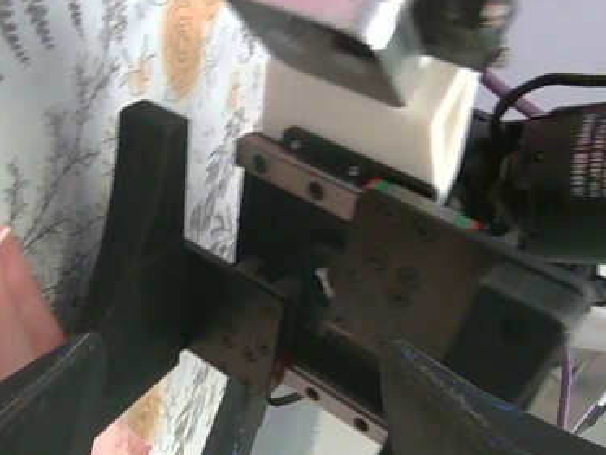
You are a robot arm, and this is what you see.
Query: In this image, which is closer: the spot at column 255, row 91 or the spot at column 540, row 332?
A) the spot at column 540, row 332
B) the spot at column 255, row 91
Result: A)
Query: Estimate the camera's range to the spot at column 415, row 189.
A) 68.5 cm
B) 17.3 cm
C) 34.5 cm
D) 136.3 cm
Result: B)
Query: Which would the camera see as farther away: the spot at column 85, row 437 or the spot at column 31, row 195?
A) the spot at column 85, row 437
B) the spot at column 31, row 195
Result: B)
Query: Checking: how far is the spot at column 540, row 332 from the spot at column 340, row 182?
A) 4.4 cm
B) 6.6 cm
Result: B)
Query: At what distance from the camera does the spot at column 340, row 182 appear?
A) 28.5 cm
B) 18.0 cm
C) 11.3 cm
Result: B)
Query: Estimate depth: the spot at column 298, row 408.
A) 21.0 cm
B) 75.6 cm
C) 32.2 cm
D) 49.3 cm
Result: B)
